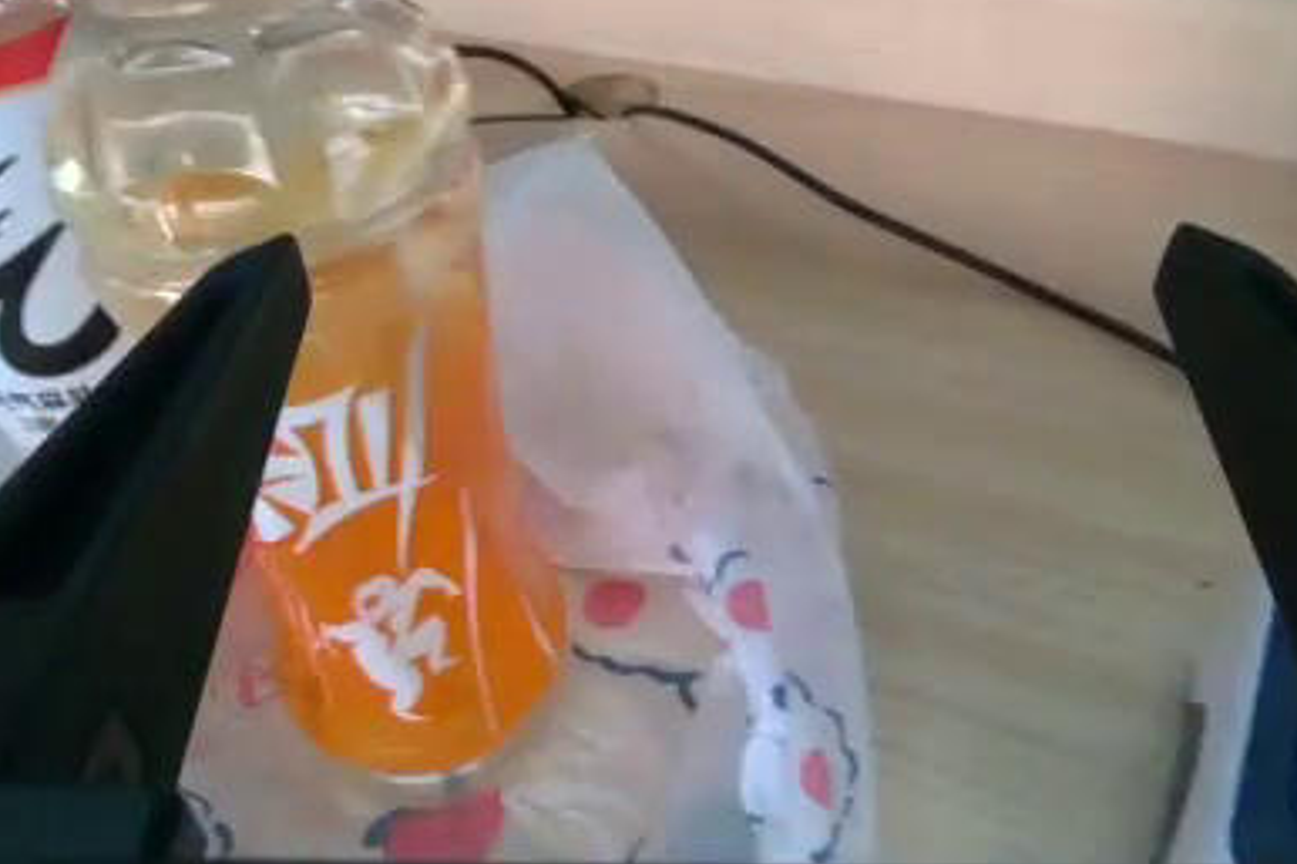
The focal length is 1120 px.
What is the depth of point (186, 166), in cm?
15.5
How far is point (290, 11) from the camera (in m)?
0.15
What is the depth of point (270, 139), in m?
0.15
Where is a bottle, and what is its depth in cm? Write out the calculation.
Pixel: (267, 92)
Endpoints: (93, 271), (480, 200)
Span in the image = √((480 − 93)² + (271 − 200)²) = 393 px
True span ≈ 5.8 cm
Distance from the camera = focal length × true span / span in the image = 1120 × 5.8 / 393 = 16.5 cm
